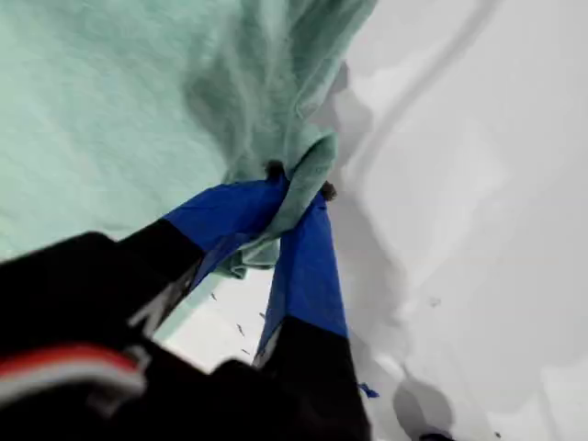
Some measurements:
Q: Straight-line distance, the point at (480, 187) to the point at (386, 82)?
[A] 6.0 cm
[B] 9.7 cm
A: [A]
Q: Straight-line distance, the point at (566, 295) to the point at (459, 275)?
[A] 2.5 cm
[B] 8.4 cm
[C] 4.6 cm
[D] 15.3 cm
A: [C]
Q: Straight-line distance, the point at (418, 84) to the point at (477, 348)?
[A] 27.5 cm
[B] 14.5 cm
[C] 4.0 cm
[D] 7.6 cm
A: [B]
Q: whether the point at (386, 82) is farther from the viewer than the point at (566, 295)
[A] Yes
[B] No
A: [B]
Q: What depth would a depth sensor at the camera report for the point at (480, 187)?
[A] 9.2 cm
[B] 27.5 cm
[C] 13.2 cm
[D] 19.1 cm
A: [D]
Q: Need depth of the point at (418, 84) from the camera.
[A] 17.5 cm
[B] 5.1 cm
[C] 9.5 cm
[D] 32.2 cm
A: [A]
